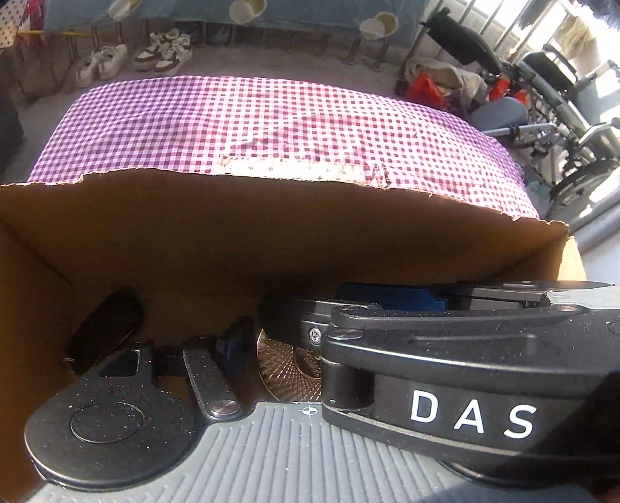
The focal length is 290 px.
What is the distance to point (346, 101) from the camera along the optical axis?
10.85 inches

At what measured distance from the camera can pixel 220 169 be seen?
0.21 m

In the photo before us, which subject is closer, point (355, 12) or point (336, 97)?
point (336, 97)

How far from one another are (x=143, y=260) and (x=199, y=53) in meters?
1.26

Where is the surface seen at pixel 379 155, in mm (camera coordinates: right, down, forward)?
(63, -93, 254)

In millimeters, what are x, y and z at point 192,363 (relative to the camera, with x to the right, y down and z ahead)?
(-38, 34, 83)

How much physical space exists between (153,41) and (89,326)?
4.170 feet

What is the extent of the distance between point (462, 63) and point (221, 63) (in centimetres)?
90.7

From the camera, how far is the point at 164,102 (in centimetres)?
22.8

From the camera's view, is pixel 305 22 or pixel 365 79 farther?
pixel 365 79

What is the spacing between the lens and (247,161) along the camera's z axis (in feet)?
0.71

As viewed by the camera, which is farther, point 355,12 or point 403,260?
point 355,12

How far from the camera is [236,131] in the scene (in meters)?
0.23

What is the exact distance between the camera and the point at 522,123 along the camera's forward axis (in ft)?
2.01

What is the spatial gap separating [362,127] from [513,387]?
273mm

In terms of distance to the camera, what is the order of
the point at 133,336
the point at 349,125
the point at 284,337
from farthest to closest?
1. the point at 349,125
2. the point at 133,336
3. the point at 284,337

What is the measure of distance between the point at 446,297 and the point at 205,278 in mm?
117

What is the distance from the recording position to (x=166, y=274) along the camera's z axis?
13.7 centimetres

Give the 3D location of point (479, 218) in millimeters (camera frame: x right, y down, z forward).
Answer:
(72, -16, 108)

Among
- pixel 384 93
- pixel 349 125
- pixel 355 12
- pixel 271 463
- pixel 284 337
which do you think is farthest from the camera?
pixel 384 93

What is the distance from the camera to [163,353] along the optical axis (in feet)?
0.29

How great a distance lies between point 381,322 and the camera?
0.07m

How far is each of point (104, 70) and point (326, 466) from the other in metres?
1.36
